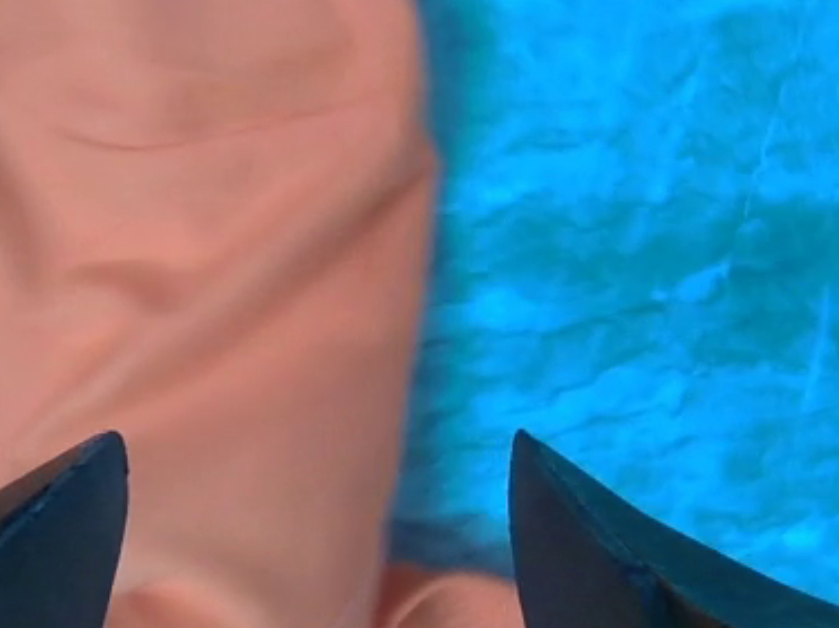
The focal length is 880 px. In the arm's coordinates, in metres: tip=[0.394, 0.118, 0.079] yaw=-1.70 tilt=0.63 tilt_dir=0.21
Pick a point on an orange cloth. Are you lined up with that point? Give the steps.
Orange cloth: at (21, 146)
Spot straight below the gripper: (391, 347)
Offset right in the picture ≈ -0.093 m
Offset up in the picture ≈ 0.046 m
Picture right, in the arm's axes = (cos(yaw), sin(yaw)) = (cos(-1.70), sin(-1.70)) = (-0.129, -0.992)
Picture up, in the arm's axes = (-sin(yaw), cos(yaw)) = (0.992, -0.129)
Move = offset right × picture right + offset up × picture up = -0.093 × (-0.129, -0.992) + 0.046 × (0.992, -0.129) = (0.058, 0.086) m
Target = tip + move = (0.394, 0.118) + (0.058, 0.086) = (0.452, 0.204) m
Distance to move = √(0.058² + 0.086²) = 0.104 m
Lined up (within 0.02 m)? 0.104 ≥ 0.02, so no
